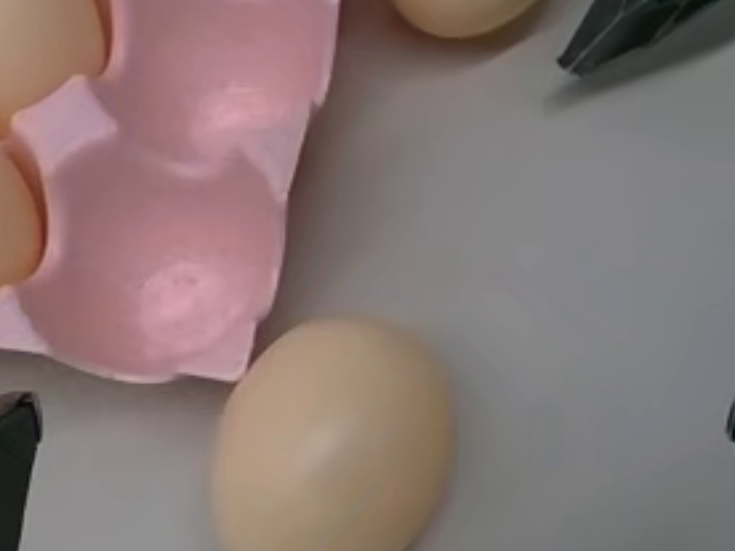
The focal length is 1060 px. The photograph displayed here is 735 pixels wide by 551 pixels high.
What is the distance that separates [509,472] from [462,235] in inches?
2.00

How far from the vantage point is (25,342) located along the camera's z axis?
0.560 ft

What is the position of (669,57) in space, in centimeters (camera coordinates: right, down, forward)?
(6.2, -4.5, 22.7)

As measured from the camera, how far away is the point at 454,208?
0.698 ft

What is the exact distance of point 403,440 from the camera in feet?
0.523

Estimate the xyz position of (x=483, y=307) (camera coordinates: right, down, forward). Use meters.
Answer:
(0.021, 0.006, 0.200)

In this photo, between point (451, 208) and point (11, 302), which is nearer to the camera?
point (11, 302)

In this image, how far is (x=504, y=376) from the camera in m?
0.191

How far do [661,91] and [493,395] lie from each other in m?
0.077

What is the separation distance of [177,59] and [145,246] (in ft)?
0.137

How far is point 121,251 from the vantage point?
199 mm

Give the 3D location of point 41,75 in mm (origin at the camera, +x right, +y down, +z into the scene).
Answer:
(-62, -38, 199)

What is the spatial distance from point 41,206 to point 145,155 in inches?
0.86

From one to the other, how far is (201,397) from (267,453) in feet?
0.144

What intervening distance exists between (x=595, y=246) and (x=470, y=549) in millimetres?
65

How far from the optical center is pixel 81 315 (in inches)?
7.40

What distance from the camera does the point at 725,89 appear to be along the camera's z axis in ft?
0.724

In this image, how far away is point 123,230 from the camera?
0.650 ft

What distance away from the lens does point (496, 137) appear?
22.1 centimetres
